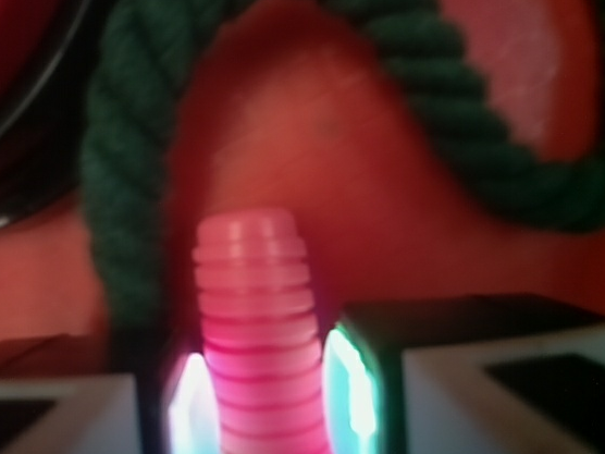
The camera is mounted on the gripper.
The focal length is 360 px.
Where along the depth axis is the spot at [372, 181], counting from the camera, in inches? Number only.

2.6

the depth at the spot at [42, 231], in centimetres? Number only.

6.0

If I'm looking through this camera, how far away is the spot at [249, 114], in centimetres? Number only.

6.3

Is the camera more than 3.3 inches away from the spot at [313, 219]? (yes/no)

no

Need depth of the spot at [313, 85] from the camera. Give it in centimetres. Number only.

6.4

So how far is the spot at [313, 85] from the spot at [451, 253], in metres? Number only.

0.040

